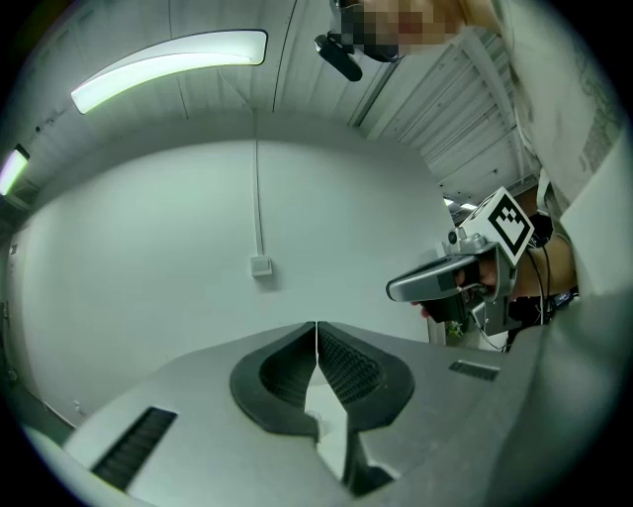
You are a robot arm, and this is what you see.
<question>Could you estimate how far the point at (356,161) is from the camera, in cm?</question>
<answer>Approximately 100.8 centimeters.</answer>
<question>How far does the point at (207,239) sit from the point at (323,177), in cm?</question>
<answer>That's roughly 74.1 centimeters.</answer>
<question>Quick one: the point at (414,128) or the point at (376,125), which is farther out from the camera?</question>
<answer>That would be the point at (414,128).</answer>
